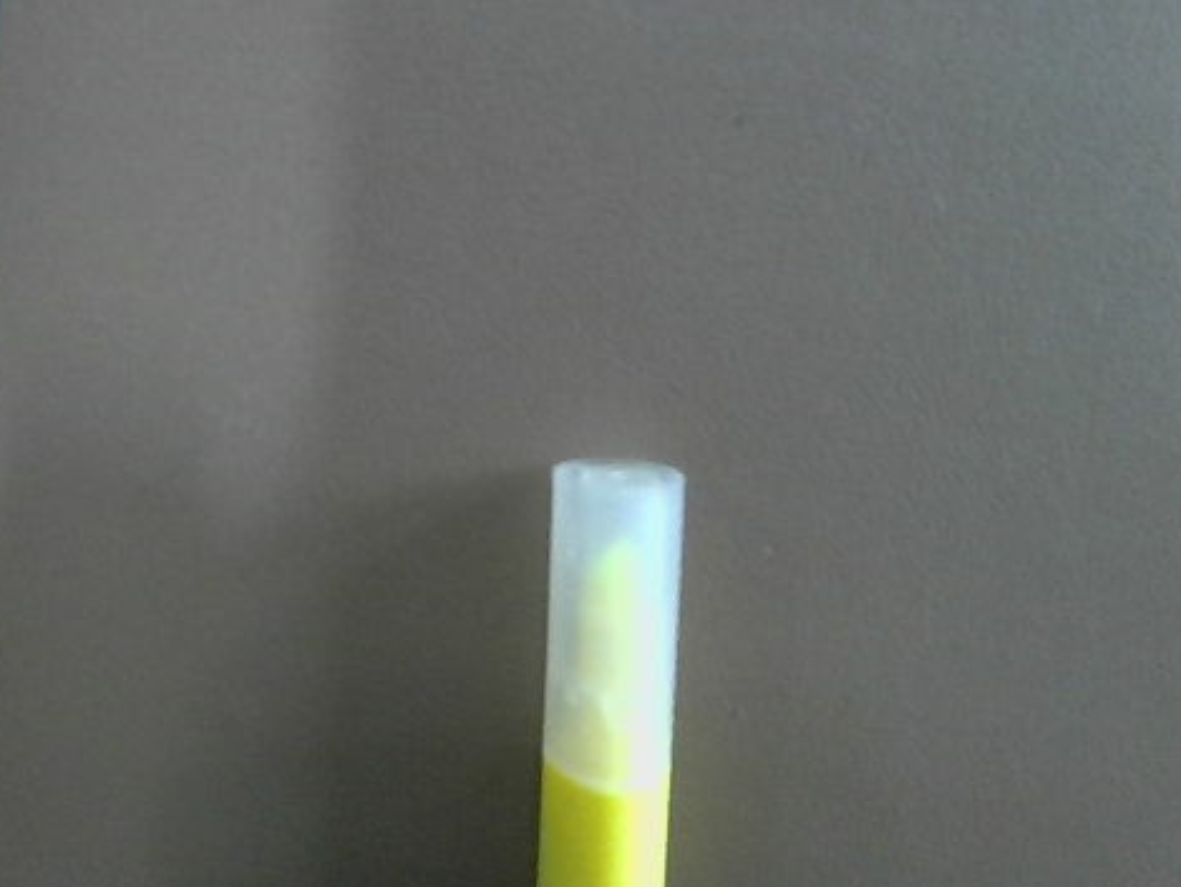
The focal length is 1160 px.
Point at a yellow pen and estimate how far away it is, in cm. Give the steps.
Location: (615, 510)
Edges: (547, 679), (673, 685)
Size in the image = sqrt((673 - 547)^2 + (685 - 679)^2) = 126 px
Physical size ≈ 1.6 cm
Depth = focal length * physical size / size in the image = 1160 * 1.6 / 126 = 14.7 cm
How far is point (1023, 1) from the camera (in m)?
0.144
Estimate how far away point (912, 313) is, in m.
0.146
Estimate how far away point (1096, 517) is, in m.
0.149
